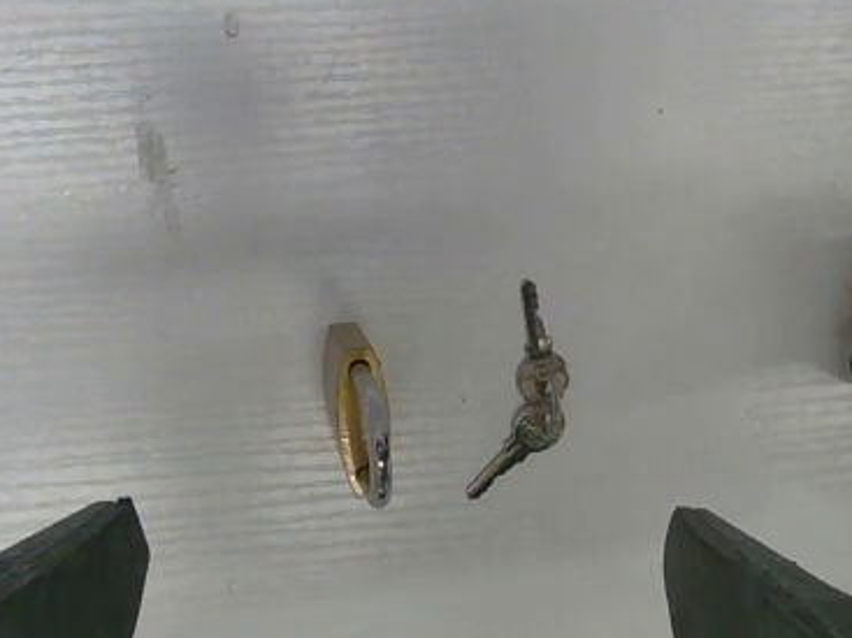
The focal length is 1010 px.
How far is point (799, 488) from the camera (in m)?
0.304
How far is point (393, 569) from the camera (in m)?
0.284
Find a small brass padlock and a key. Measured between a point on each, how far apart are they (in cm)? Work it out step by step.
Small brass padlock: pixel (354, 370), depth ~ 23.6 cm
Key: pixel (537, 421), depth ~ 27.8 cm
Difference in the image plane ~ 4.9 cm
Depth difference = 27.8 - 23.6 = 4.2 cm
Straight-line distance = sqrt(difference in the image plane**2 + depth difference**2) = sqrt(4.9**2 + 4.2**2) = 6.5 cm
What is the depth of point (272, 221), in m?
0.250
